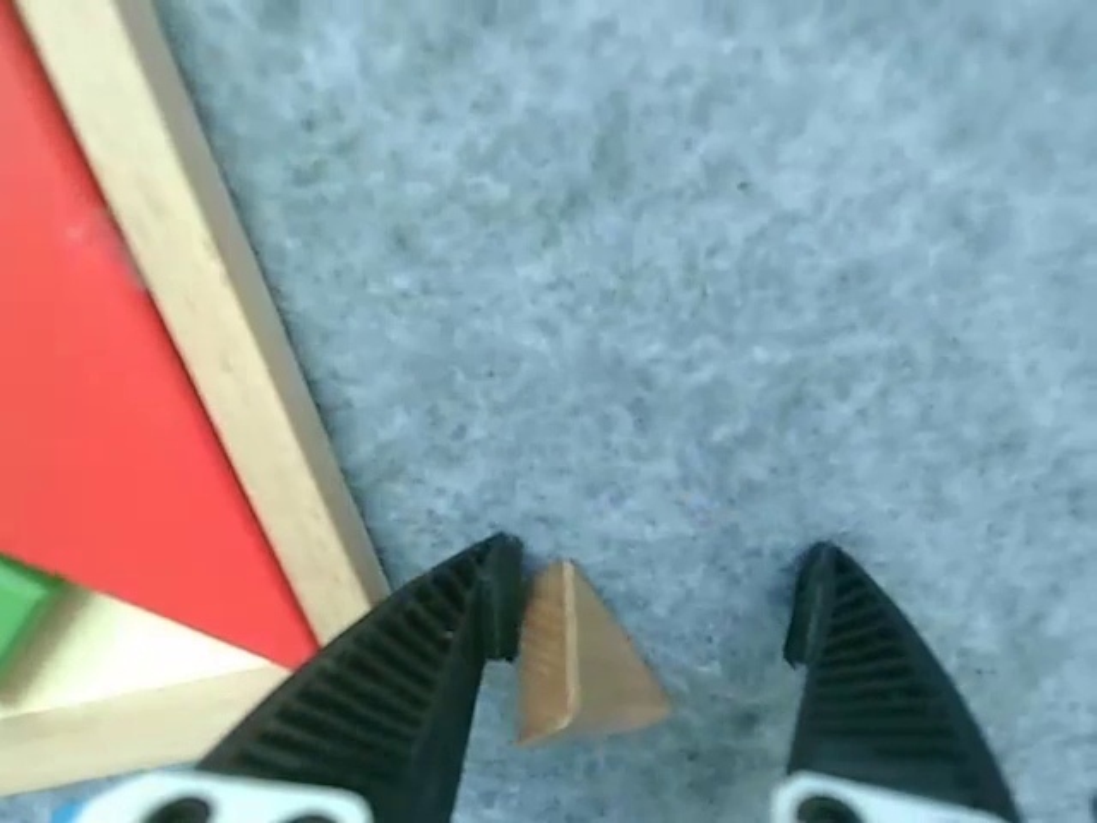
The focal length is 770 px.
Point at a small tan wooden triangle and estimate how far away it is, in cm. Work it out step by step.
Position in the image: (575, 659)
Edges: (594, 588), (594, 734)
Apparent size = 734 − 588 = 146 px
True size ≈ 2.0 cm
Depth = focal length × true size / apparent size = 770 × 2.0 / 146 = 10.5 cm
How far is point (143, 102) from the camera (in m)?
0.080
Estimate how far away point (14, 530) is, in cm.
10.1
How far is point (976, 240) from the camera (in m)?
0.095
